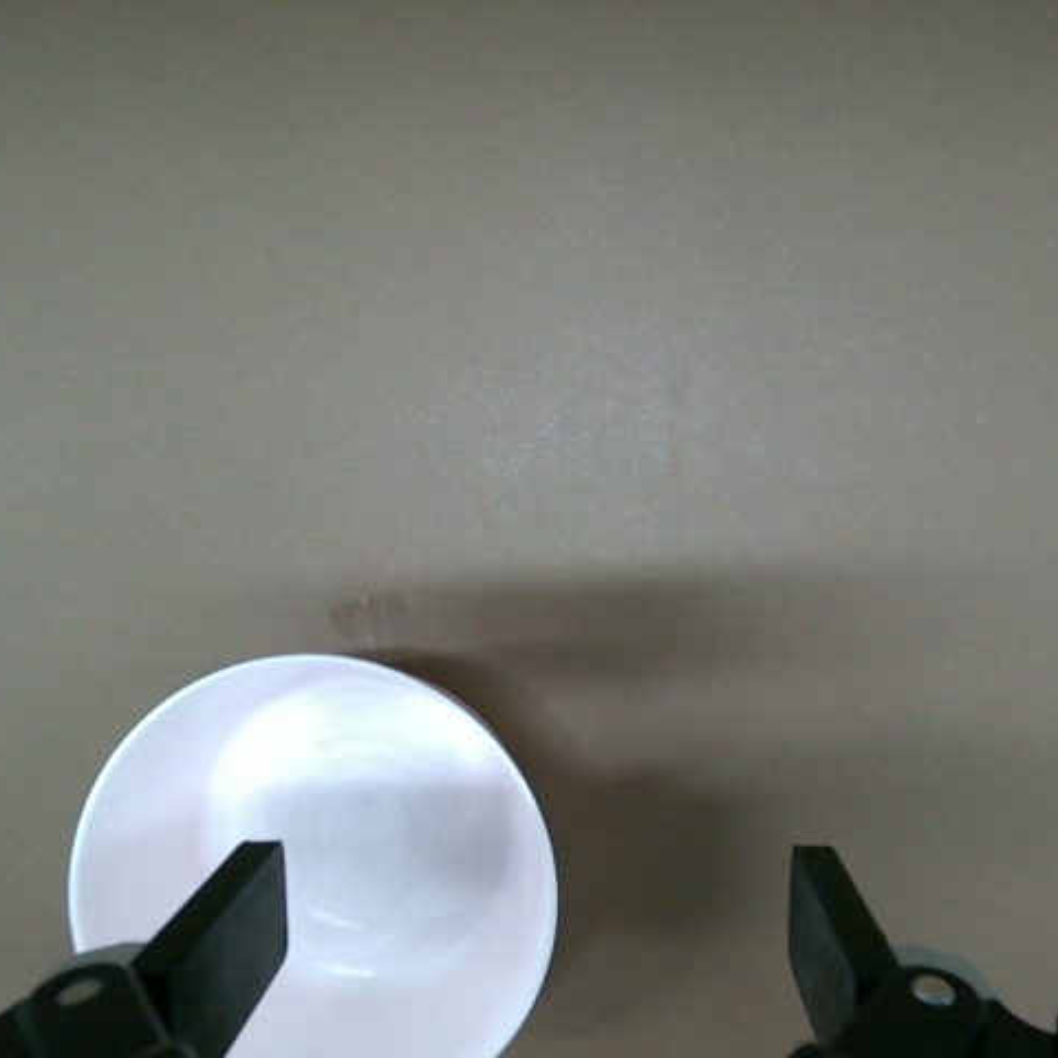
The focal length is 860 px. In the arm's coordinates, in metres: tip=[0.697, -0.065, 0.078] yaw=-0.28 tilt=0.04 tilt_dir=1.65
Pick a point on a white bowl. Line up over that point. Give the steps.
White bowl: pixel (404, 816)
Spot straight below the gripper: (564, 738)
Offset right in the picture ≈ -0.047 m
Offset up in the picture ≈ -0.022 m
Picture right, in the arm's axes = (cos(yaw), sin(yaw)) = (cos(-0.28), sin(-0.28)) = (0.961, -0.276)
Picture up, in the arm's axes = (-sin(yaw), cos(yaw)) = (0.276, 0.961)
Move = offset right × picture right + offset up × picture up = -0.047 × (0.961, -0.276) + (-0.022) × (0.276, 0.961) = (-0.051, -0.008) m
Target = tip + move = (0.697, -0.065) + (-0.051, -0.008) = (0.646, -0.073) m
Length of the move = √((-0.051)² + (-0.008)²) = 0.052 m
Lined up before the move (within 0.02 m)? 0.052 ≥ 0.02, so no
